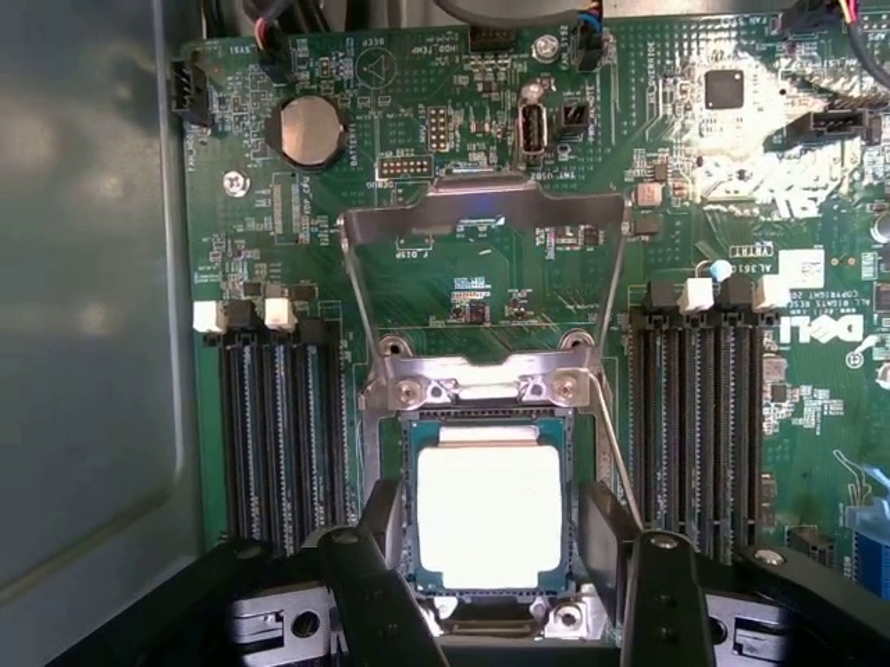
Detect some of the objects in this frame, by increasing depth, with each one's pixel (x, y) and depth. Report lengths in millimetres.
1. silver screw: [766, 556]; 97 mm
2. black USB port: [533, 116]; 149 mm
3. black USB port: [189, 82]; 157 mm
4. black square chip: [723, 88]; 157 mm
5. black memory slot: [744, 398]; 159 mm
6. green motherboard: [691, 121]; 159 mm
7. silver screw: [545, 47]; 159 mm
8. black memory slot: [707, 375]; 160 mm
9. silver screw: [565, 388]; 160 mm
10. black memory slot: [755, 431]; 160 mm
11. metal CPU socket bracket: [572, 377]; 160 mm
12. black memory slot: [672, 368]; 160 mm
13. silver screw: [409, 392]; 161 mm
14. black memory slot: [723, 462]; 161 mm
15. black memory slot: [231, 353]; 164 mm
16. silver screw: [235, 184]; 165 mm
17. black memory slot: [330, 364]; 166 mm
18. black memory slot: [305, 478]; 168 mm
19. black memory slot: [260, 498]; 169 mm

